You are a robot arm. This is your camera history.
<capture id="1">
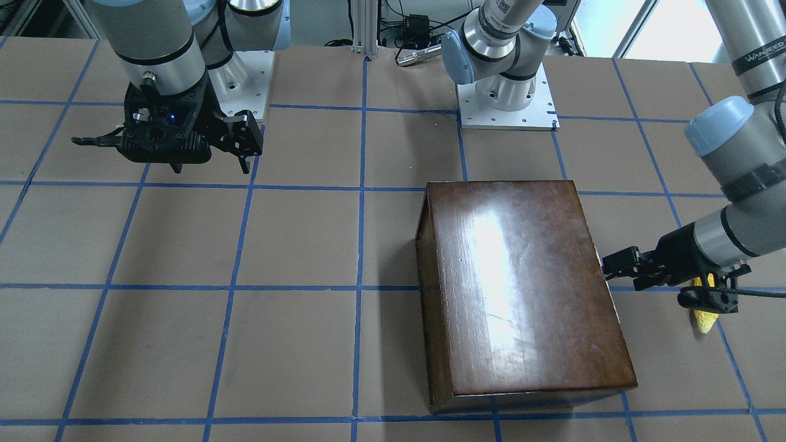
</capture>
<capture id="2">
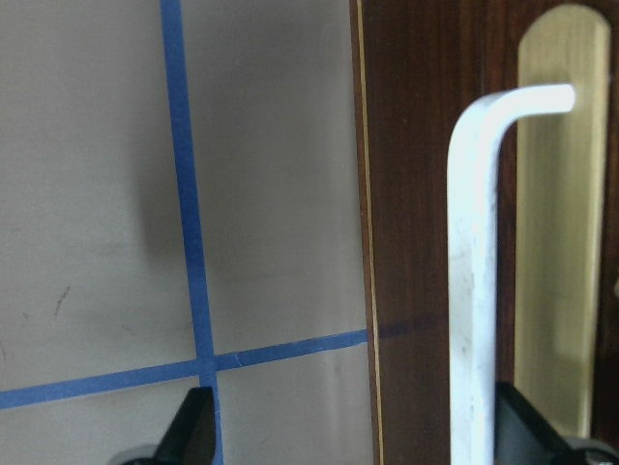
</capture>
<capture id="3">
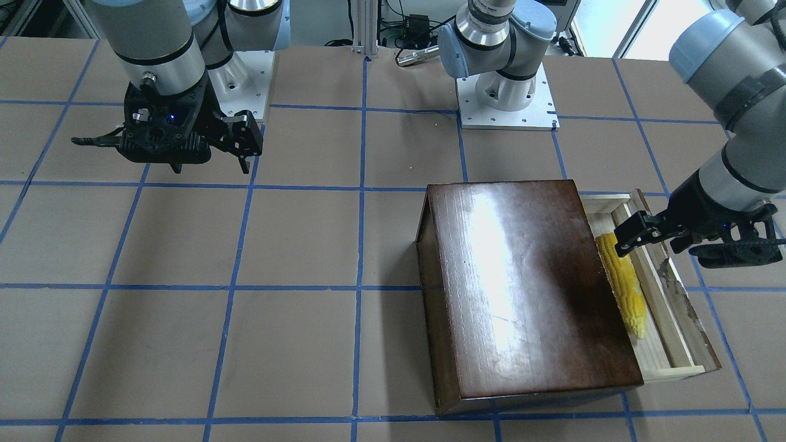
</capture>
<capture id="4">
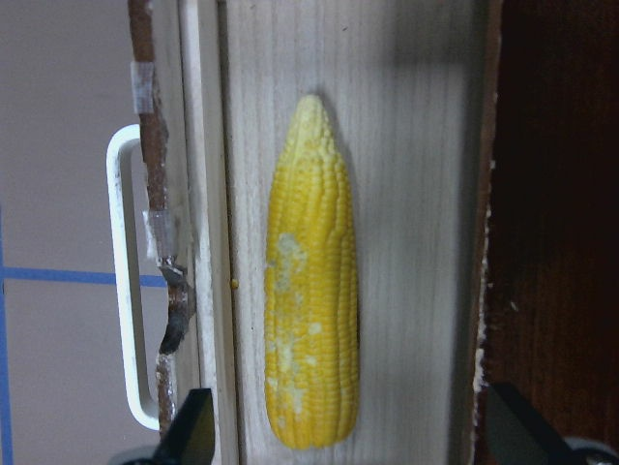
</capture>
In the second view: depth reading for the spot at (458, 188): 0.12 m
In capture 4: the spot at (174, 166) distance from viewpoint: 0.13 m
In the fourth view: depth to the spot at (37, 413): 0.40 m
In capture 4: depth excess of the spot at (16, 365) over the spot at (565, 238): 0.24 m
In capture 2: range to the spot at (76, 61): 0.22 m
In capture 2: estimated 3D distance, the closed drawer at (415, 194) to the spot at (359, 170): 0.06 m
